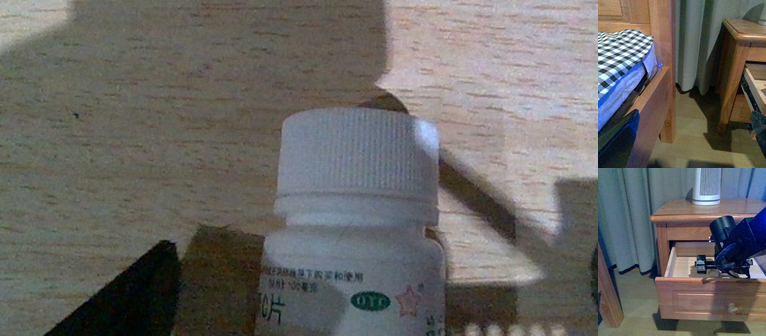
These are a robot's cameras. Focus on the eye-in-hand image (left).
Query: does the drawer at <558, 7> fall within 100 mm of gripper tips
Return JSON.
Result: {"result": true}
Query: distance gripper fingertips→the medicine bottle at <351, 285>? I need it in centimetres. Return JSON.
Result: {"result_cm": 2.5}
